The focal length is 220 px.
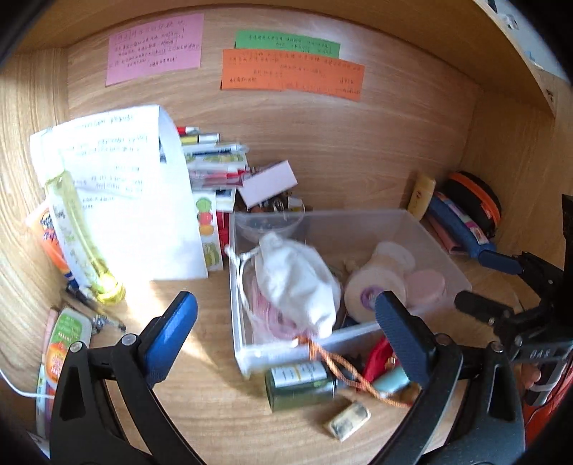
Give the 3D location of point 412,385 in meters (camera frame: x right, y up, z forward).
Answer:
(0.131, -0.161, 0.159)

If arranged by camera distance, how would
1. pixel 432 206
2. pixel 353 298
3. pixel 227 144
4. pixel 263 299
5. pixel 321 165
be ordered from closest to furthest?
pixel 263 299 < pixel 353 298 < pixel 227 144 < pixel 321 165 < pixel 432 206

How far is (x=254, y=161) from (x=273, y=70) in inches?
5.58

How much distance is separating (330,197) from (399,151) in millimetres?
165

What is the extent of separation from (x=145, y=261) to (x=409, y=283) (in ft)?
1.05

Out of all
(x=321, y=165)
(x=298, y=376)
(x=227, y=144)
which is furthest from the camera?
(x=321, y=165)

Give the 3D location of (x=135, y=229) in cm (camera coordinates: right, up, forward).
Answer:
(-16.7, 0.2, 20.4)

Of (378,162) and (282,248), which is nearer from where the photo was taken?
(282,248)

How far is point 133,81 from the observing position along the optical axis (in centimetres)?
19.6

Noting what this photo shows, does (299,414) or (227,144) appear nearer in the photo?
(299,414)

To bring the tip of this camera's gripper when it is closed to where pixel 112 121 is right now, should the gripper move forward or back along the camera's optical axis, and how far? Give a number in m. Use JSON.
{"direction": "back", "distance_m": 0.026}

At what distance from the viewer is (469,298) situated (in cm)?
12.0

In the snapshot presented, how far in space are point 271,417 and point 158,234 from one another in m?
0.22

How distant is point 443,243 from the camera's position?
0.36 metres

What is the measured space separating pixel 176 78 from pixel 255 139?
0.15 meters

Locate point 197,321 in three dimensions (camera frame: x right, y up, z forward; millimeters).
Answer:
(-99, -100, 217)

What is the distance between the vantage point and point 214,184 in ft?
0.72

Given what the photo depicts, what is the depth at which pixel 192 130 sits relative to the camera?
9.80 inches

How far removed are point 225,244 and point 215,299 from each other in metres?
0.07

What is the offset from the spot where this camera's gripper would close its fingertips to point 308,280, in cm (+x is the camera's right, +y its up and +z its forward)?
(1.8, -0.4, 3.7)

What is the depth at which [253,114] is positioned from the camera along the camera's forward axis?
0.28 metres

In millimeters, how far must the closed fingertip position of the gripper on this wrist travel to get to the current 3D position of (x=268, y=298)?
46

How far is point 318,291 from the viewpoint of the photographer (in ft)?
0.53

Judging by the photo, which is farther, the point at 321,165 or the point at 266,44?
the point at 321,165

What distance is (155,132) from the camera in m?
0.11

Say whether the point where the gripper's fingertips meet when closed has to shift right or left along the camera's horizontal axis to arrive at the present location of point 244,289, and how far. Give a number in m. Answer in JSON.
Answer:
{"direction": "left", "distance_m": 0.035}

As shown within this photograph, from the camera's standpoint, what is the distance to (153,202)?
190mm
